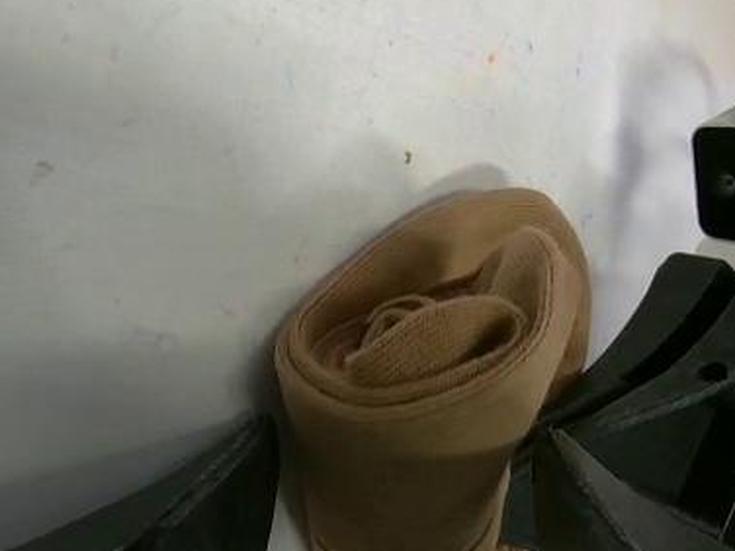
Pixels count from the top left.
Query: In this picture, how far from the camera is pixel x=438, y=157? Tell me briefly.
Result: 0.189 metres or so.
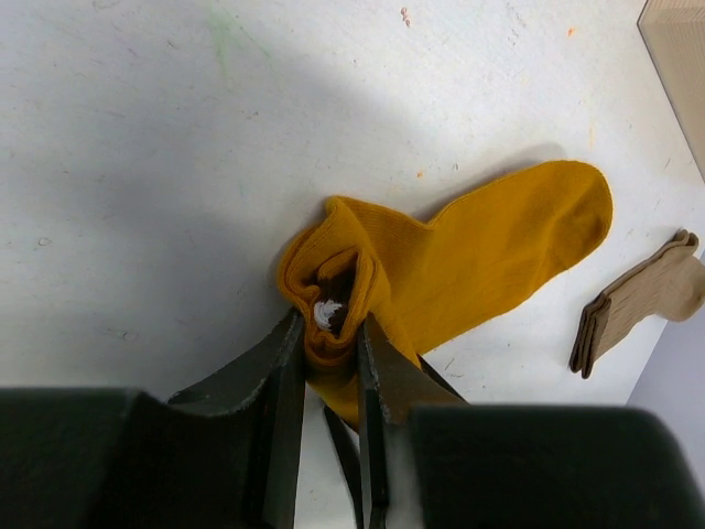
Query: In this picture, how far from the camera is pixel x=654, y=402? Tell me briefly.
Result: 0.596 metres or so.
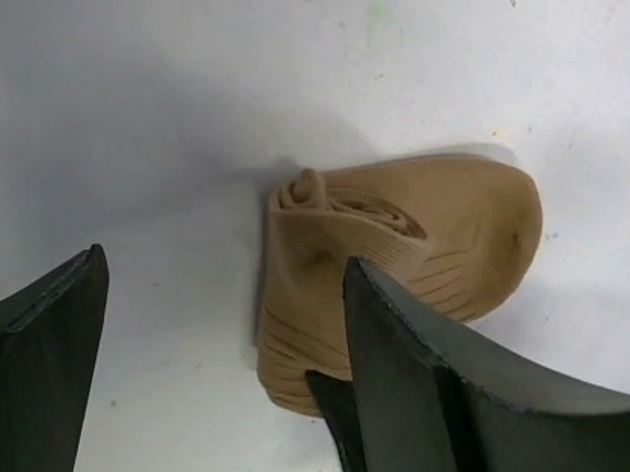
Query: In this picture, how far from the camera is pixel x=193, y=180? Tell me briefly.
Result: 0.186 metres or so.
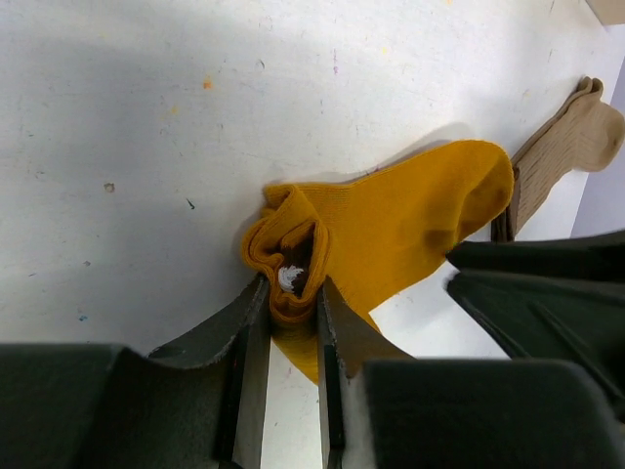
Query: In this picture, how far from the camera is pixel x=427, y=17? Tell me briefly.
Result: 0.185 metres or so.
